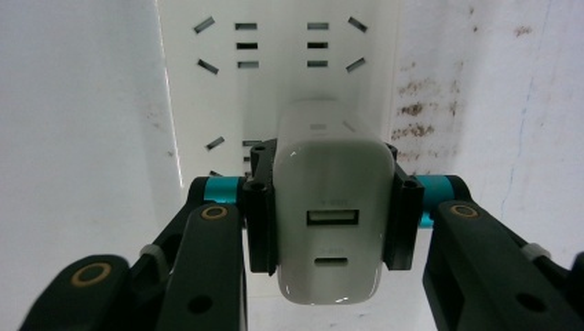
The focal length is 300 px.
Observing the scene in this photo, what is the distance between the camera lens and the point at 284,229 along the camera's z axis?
0.085 m

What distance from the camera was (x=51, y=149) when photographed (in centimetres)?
14.0

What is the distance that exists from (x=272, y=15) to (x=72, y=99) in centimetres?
10.0

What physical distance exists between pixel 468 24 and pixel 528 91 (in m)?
0.048

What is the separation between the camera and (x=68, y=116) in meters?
0.136

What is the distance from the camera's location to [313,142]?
0.248ft

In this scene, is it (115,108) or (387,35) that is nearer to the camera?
(387,35)

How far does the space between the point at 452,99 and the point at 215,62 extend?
11.4 centimetres

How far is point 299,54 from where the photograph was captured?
0.108 meters

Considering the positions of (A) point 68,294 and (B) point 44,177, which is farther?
(B) point 44,177

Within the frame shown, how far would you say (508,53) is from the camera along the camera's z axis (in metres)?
0.141

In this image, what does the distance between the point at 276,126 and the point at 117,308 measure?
3.11 inches

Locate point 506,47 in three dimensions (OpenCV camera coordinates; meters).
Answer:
(0.102, -0.056, 0.140)

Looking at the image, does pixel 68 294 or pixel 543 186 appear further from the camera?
pixel 543 186

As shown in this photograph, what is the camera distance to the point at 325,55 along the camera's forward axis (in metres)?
0.109

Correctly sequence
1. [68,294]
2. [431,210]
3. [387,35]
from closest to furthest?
[68,294]
[431,210]
[387,35]

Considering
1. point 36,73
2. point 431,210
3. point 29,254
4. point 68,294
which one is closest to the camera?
point 68,294

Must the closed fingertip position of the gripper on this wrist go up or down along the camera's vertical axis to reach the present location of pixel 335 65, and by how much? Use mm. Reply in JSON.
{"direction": "up", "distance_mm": 43}

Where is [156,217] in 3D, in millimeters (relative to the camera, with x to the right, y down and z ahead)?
(-70, 27, 155)

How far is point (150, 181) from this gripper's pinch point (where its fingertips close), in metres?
0.087

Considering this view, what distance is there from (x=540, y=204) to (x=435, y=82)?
0.330ft

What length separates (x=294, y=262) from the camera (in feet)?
0.291

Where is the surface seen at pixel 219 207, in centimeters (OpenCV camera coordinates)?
(-1.8, 1.1, 7.7)

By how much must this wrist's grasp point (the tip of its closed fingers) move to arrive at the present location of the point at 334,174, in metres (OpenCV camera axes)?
(0.002, -0.004, -0.034)

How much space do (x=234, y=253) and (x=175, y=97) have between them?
2.84 inches

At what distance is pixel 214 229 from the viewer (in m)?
0.068

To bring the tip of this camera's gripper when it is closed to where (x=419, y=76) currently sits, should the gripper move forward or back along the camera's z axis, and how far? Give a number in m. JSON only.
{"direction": "forward", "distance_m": 0.029}
